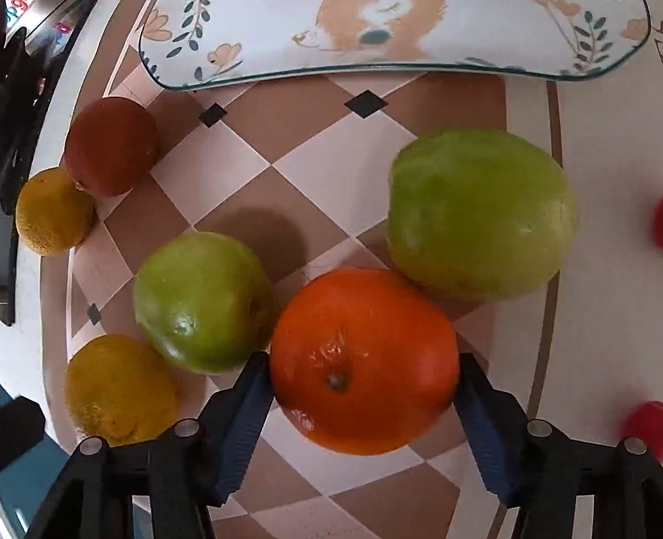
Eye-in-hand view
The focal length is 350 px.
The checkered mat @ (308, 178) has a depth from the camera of 14.9 centimeters.
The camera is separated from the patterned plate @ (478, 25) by 11.9 centimeters.
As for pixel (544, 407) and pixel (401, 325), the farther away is pixel (544, 407).
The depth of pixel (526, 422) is 7.2 centimeters.
